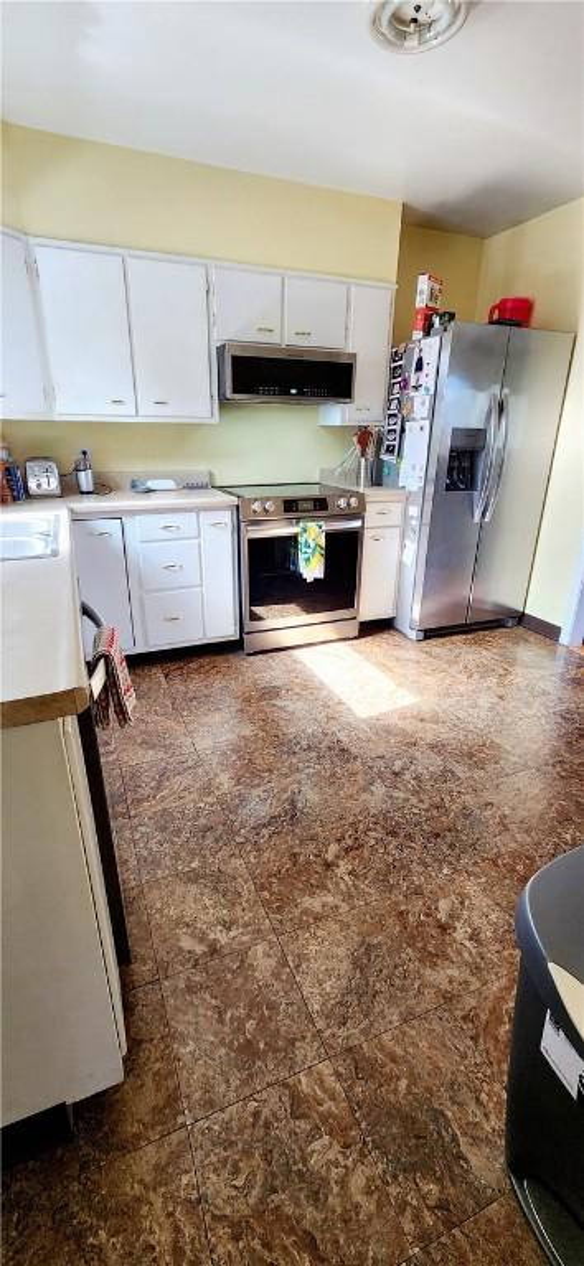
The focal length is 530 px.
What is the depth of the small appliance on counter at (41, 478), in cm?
283.4
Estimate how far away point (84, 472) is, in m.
2.977
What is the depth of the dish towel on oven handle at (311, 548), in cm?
299.8
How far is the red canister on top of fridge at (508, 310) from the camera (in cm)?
325.4
